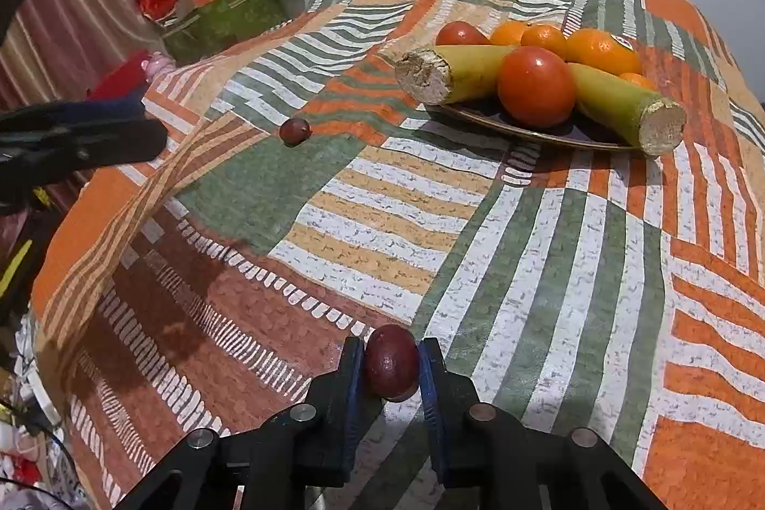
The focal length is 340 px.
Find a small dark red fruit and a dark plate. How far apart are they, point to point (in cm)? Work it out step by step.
Small dark red fruit: pixel (389, 353), depth ~ 11.4 cm
Dark plate: pixel (576, 132), depth ~ 17.5 cm
Gap in the image plane ~ 16.5 cm
Depth gap = 17.5 - 11.4 = 6.1 cm
Straight-line distance = sqrt(gap in the image plane**2 + depth gap**2) = sqrt(16.5**2 + 6.1**2) = 17.6 cm
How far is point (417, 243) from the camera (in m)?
0.157
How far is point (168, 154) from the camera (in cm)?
28.3
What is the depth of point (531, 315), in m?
0.125
